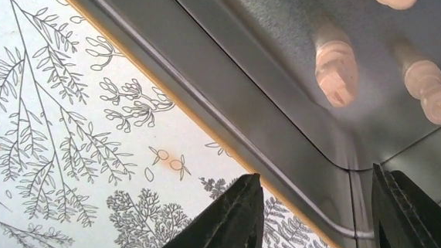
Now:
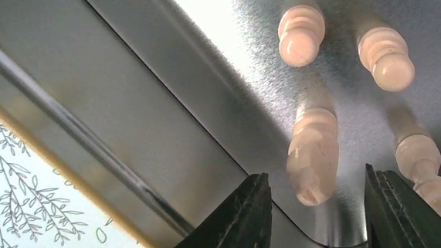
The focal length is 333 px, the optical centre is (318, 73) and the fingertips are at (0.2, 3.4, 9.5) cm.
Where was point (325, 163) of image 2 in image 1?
[347, 75]
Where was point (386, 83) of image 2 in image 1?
[395, 1]
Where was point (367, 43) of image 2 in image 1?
out of view
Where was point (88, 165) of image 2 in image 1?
[169, 81]
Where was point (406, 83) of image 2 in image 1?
[412, 0]
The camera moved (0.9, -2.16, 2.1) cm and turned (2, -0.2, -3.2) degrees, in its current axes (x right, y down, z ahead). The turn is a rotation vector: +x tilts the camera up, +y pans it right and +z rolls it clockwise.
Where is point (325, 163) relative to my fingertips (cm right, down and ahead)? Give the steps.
Same point in image 1: (347, 75)
Lens distortion: small
With the camera's turn undone = (347, 75) rotated by (-2, 0.2, 3.2) degrees = (348, 88)
Parallax in y = 88 − 163 = -75 px
Pixels from centre = 88 − 73 = 15 px
Depth = (focal length × move down − pixels from centre × move ahead) / parallax = (333 × (-2.16) − 15 × 2.1) / (-75) = (-719.28 − 31.5) / (-75) = -750.78 / (-75) = 10.0 cm
Right of the camera = (x − centre x) × depth / focal length = (325 − 318) × 10.0 / 333 = 0.2 cm
Down from the camera = (y − centre y) × depth / focal length = (163 − 73) × 10.0 / 333 = 2.7 cm
From the fingertips = (right, down, depth) − fingertips = (0.2, 2.7, 10.0) − (0.2, 3.4, 9.5) = (0.0, -0.7, 0.5) cm
Between the fingers? maybe
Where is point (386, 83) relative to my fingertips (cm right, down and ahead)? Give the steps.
Same point in image 1: (395, 1)
Lens distortion: small
With the camera's turn undone = (395, 1) rotated by (-2, 0.2, 3.2) degrees = (399, 17)
Parallax in y = 17 − 83 = -66 px
Pixels from centre = 17 − 73 = -56 px
Depth = (focal length × move down − pixels from centre × move ahead) / parallax = (333 × (-2.16) − (-56) × 2.1) / (-66) = (-719.28 − (-117.6)) / (-66) = -601.68 / (-66) = 9.1 cm
Right of the camera = (x − centre x) × depth / focal length = (386 − 318) × 9.1 / 333 = 1.9 cm
Down from the camera = (y − centre y) × depth / focal length = (83 − 73) × 9.1 / 333 = 0.3 cm
From the fingertips = (right, down, depth) − fingertips = (1.9, 0.3, 9.1) − (0.2, 3.4, 9.5) = (1.7, -3.1, -0.4) cm
Between the fingers? no
